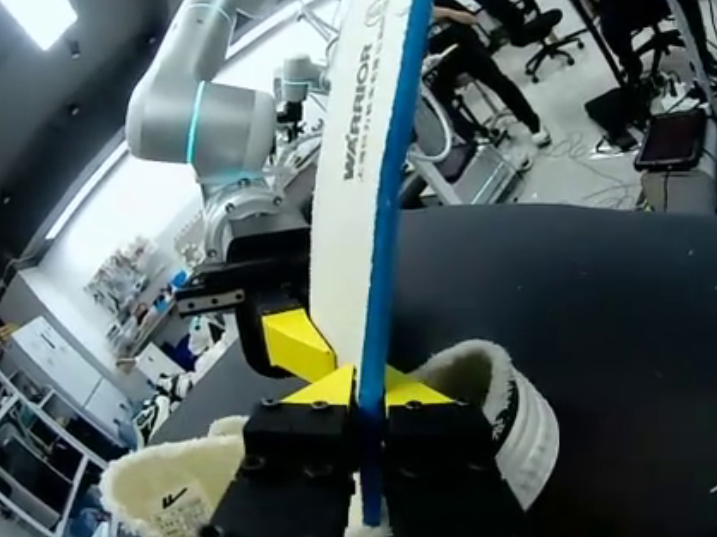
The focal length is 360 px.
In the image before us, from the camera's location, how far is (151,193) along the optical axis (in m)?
3.841

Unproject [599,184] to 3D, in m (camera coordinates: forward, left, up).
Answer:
(1.291, -1.045, 0.345)

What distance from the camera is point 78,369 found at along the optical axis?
3102 mm

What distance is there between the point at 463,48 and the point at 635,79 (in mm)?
1072

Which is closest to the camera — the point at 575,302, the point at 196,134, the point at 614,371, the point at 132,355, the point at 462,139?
the point at 614,371

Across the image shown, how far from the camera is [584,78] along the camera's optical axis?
2.020 m

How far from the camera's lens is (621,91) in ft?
4.468

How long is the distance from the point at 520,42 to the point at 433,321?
133.24 inches

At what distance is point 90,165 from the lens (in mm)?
3442

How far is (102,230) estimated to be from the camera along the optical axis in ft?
12.123

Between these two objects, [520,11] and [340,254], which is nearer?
[340,254]

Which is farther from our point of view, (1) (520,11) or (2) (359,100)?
(1) (520,11)

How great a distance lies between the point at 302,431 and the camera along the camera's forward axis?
2.95 inches

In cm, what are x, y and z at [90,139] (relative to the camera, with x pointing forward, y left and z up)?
(335.7, 333.9, 148.9)

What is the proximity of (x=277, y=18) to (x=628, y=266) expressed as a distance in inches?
203.97

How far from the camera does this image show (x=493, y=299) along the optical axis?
9.04 inches

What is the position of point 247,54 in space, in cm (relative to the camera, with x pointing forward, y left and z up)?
(393.7, 146.5, 273.5)

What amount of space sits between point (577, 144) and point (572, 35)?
6.952 feet

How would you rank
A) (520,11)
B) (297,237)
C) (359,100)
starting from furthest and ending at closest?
1. (520,11)
2. (297,237)
3. (359,100)

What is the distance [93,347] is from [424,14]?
15.879 feet

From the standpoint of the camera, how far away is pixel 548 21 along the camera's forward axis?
2.271m

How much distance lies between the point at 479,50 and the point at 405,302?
2169mm

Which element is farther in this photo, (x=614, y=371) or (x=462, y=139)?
(x=462, y=139)
